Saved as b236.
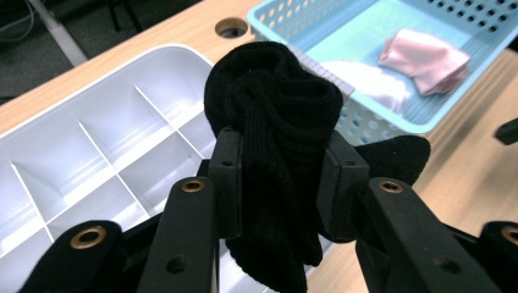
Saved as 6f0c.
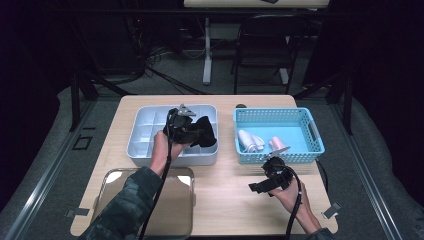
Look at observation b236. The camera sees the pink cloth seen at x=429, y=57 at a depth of 30.4 cm.
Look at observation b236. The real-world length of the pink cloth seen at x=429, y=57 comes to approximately 8.9 cm.
